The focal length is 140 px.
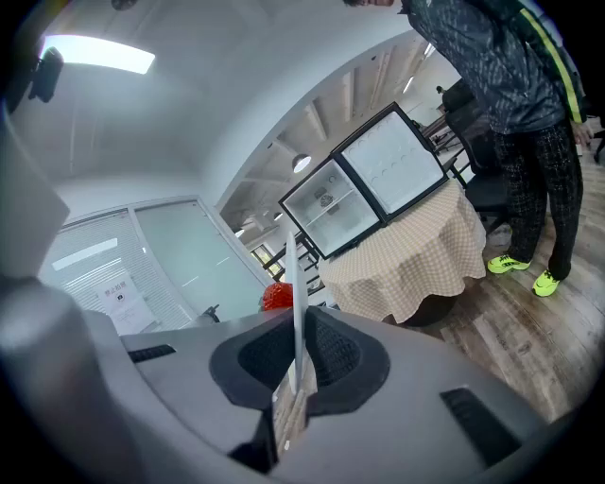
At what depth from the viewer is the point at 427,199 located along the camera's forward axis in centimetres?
55.6

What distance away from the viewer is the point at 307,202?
1002 mm

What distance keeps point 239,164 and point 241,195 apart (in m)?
3.141

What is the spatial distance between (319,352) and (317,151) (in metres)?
5.988

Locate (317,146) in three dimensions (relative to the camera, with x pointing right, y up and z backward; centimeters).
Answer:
(52.7, 355.0, -484.4)

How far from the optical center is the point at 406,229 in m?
0.542

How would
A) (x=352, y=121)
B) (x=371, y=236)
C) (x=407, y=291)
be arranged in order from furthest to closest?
1. (x=352, y=121)
2. (x=371, y=236)
3. (x=407, y=291)

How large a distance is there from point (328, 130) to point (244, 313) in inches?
229.49

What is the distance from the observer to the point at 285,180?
18.082ft

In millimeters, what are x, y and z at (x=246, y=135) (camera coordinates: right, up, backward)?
(-741, 1362, -1538)

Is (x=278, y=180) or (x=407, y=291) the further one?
(x=278, y=180)

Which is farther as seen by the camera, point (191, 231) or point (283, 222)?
point (283, 222)

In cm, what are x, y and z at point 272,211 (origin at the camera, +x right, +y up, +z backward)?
(-116.2, 110.7, -529.7)

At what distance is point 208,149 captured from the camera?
179.0 cm

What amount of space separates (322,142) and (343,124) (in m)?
1.022

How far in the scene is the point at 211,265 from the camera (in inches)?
59.03

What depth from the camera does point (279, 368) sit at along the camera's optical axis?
7.7 centimetres

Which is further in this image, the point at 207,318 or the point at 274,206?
the point at 274,206

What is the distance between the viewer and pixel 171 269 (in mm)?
1098

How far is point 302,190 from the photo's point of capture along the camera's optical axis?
86.0 cm

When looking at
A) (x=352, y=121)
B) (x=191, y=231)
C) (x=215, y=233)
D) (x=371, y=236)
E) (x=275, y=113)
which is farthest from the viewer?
(x=352, y=121)

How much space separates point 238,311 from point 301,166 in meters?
3.079

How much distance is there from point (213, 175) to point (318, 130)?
12.978 feet
